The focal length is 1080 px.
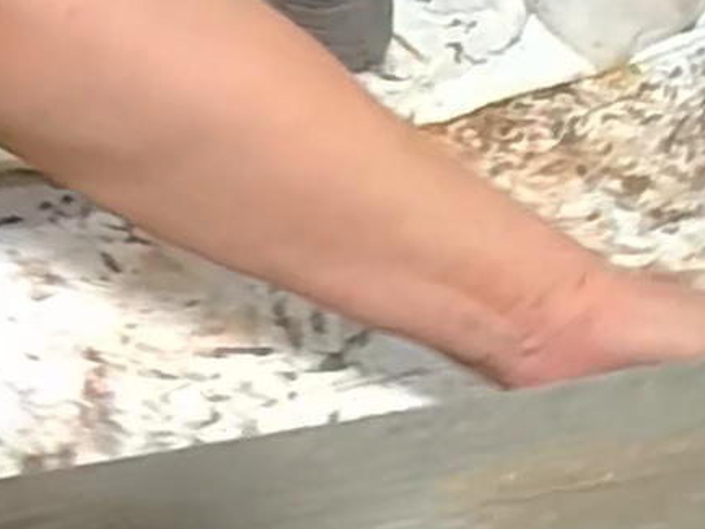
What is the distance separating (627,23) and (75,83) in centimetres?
34.4

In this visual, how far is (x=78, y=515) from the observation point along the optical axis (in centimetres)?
31.0

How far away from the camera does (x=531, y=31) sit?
57.0 cm

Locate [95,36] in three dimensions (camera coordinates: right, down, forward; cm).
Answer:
(-6.5, -5.9, 29.0)

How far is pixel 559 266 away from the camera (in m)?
0.333

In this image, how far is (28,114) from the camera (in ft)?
1.000

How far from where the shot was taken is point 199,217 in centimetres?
32.6

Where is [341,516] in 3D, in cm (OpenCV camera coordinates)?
(-0.2, 7.0, 30.4)

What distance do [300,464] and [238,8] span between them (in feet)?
0.433

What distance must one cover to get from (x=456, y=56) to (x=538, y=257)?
0.259 metres

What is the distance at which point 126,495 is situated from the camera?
0.312 meters

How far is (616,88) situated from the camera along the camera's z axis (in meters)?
0.555

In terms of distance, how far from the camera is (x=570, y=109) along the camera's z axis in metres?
0.549

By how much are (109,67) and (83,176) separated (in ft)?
0.131

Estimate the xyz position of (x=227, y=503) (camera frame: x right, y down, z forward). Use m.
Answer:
(-0.033, 0.066, 0.308)

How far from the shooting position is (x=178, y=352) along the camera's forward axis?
0.481 meters
